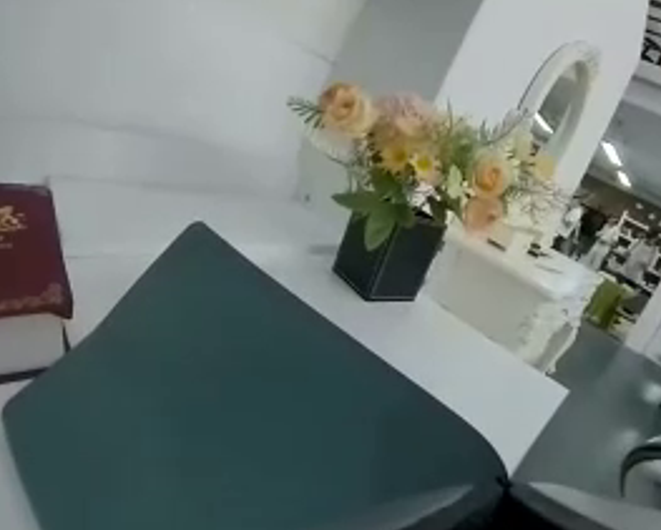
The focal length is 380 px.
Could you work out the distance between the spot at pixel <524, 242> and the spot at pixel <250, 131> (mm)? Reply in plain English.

Roughly 909 mm.

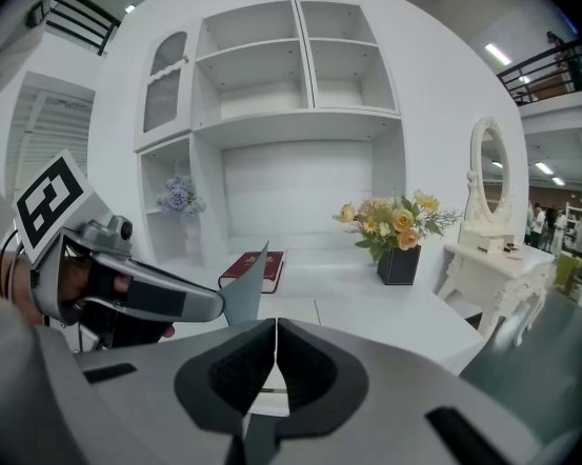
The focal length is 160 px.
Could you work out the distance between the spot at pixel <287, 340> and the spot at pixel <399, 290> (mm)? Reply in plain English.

Roughly 435 mm.

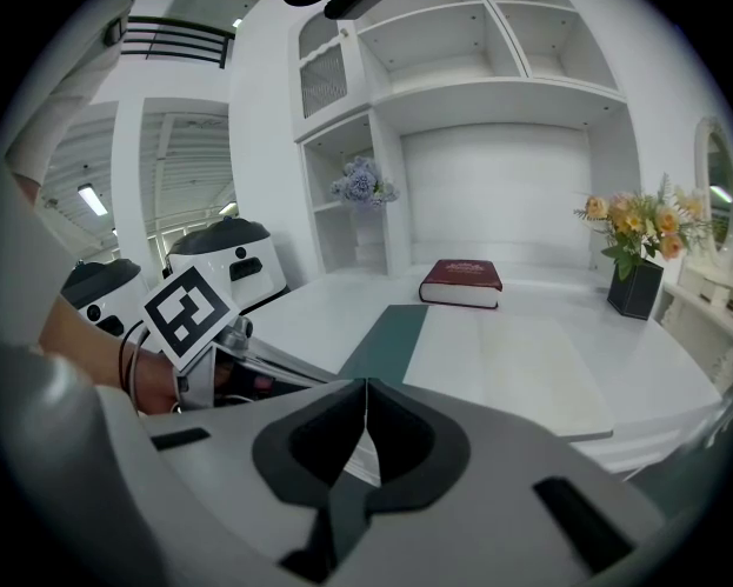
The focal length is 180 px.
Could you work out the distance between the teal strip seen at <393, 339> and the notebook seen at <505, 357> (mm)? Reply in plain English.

Roughly 162 mm.

